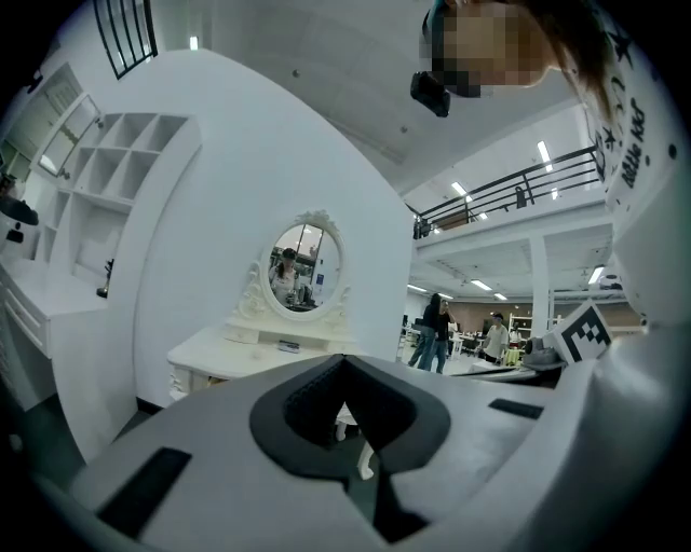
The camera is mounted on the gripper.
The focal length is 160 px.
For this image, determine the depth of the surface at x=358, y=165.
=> around 1.226 m
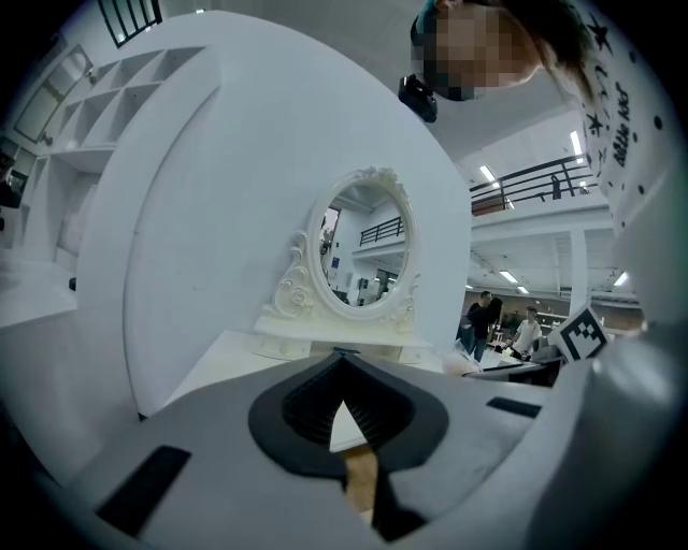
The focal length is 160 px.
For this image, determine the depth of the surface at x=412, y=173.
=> around 0.800 m
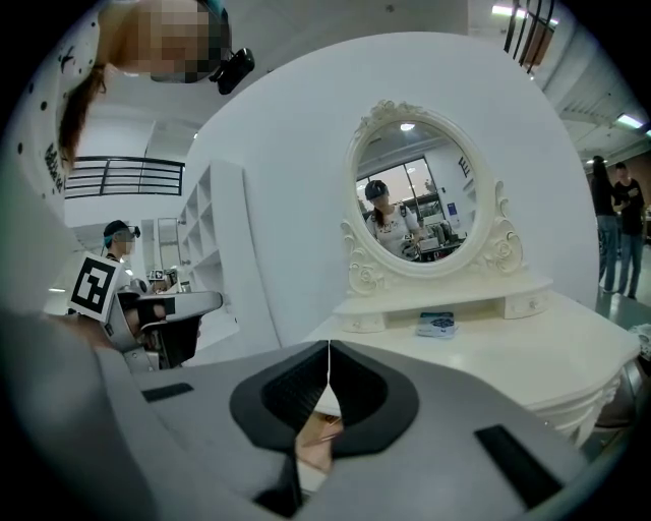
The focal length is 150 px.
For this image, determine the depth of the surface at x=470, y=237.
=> around 0.405 m
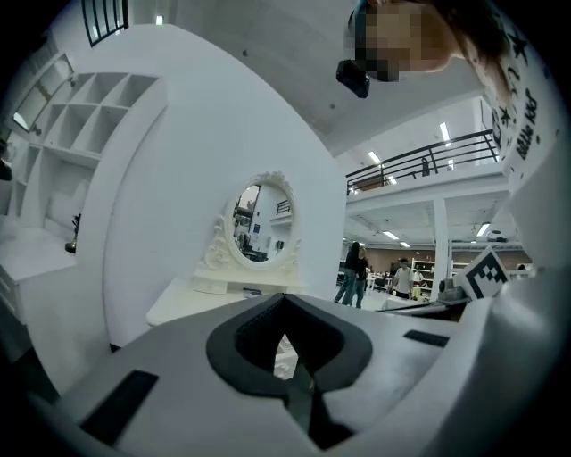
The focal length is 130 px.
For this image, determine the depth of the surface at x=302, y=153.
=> around 1.128 m
